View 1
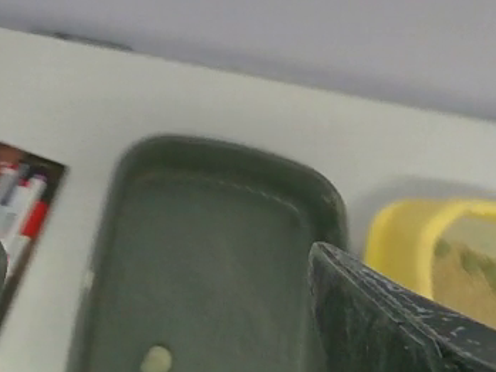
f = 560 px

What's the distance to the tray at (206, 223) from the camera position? 63.3 centimeters
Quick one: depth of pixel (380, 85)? 76.6 centimeters
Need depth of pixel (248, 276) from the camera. 62.4 centimeters
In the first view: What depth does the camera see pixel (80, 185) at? 60.9 centimeters
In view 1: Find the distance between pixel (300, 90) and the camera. 74.8 centimeters
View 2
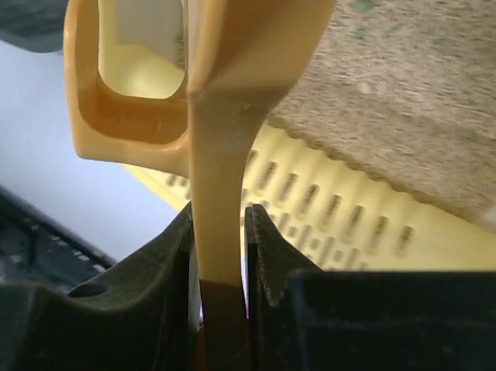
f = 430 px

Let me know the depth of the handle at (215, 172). 8.5 centimeters
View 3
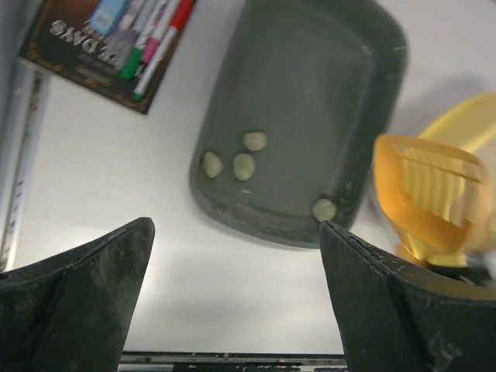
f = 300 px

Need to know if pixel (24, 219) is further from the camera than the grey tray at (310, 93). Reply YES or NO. NO
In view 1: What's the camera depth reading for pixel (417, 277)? 52.5 centimeters
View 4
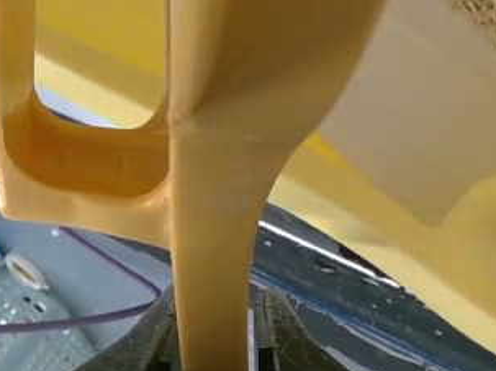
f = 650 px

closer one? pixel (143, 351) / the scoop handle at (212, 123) the scoop handle at (212, 123)
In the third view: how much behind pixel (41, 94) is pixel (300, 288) 14.6 centimeters
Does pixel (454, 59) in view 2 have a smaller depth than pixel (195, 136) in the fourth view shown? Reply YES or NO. NO
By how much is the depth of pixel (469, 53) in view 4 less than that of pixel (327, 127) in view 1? 52.6 centimeters
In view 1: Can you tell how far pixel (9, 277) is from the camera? 53.6 centimeters
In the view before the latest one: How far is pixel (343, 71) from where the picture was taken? 48.3 centimeters
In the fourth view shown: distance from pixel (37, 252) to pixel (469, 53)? 65.1 centimeters
